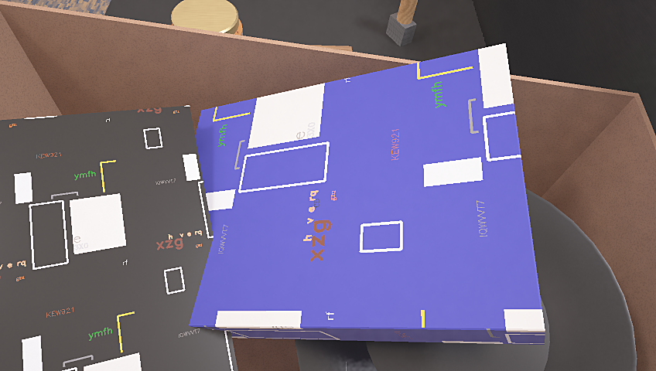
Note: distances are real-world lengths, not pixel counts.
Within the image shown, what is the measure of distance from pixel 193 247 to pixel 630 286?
0.366m

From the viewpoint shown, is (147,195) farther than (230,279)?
Yes

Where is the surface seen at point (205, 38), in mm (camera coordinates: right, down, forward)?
(-113, -135, 407)

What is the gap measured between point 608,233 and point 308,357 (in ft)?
1.005

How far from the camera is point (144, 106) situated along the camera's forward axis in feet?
1.619

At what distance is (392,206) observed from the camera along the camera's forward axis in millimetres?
288

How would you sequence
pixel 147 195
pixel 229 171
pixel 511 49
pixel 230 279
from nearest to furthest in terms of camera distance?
pixel 230 279, pixel 147 195, pixel 229 171, pixel 511 49

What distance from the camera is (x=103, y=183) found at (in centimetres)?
32.8

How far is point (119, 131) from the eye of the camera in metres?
0.346

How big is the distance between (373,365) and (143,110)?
26.9cm

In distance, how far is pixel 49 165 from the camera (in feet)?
1.058

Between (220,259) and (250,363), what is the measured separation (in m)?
0.183

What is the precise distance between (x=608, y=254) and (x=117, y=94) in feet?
1.715

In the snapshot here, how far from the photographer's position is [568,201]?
1.621ft

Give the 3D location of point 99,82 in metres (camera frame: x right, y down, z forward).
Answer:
(-0.243, -0.110, 0.470)

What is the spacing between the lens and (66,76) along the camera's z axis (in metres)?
0.467

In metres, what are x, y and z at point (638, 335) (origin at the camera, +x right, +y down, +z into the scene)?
(0.255, 0.123, 0.364)

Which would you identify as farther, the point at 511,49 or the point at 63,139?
the point at 511,49

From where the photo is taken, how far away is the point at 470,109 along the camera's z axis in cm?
29.7

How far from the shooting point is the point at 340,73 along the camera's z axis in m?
0.424

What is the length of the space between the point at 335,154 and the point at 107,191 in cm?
17.0

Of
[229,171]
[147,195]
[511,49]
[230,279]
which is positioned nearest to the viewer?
[230,279]

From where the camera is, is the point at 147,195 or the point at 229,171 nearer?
the point at 147,195
